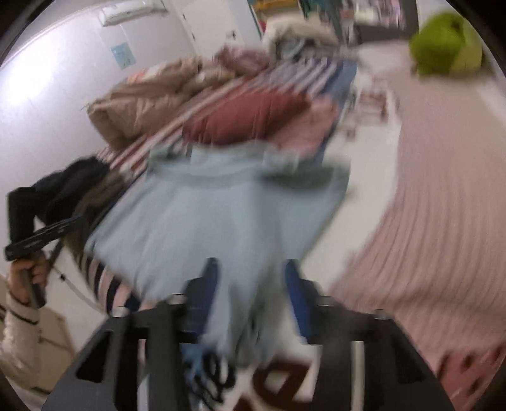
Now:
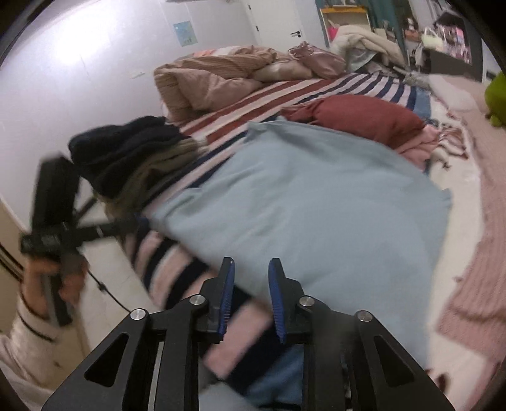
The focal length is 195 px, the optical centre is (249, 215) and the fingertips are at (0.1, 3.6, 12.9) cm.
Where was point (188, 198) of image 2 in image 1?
[108, 226]
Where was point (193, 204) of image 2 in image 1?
[109, 230]
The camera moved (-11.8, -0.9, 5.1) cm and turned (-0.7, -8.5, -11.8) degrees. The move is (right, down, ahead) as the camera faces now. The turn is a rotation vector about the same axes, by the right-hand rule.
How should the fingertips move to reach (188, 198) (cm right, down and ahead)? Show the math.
In image 1: (108, 226)
Lens distortion: too large to triangulate
Depth ≈ 26.4 cm
Right of the camera ≈ -8.5 cm
Down from the camera ≈ -2.4 cm
From the fingertips = (right, down, depth) − fingertips = (-8.5, -2.4, 26.4) − (0.1, 3.6, 12.9) = (-8.6, -6.0, 13.5) cm
Between the fingers? no
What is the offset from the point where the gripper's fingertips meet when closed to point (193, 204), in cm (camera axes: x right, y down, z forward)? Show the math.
In image 1: (109, 230)
Lens distortion: too large to triangulate
Depth ≈ 25.7 cm
Right of the camera ≈ -7.6 cm
Down from the camera ≈ -1.5 cm
From the fingertips = (right, down, depth) − fingertips = (-7.6, -1.5, 25.7) − (0.1, 3.6, 12.9) = (-7.7, -5.1, 12.8) cm
Between the fingers? no
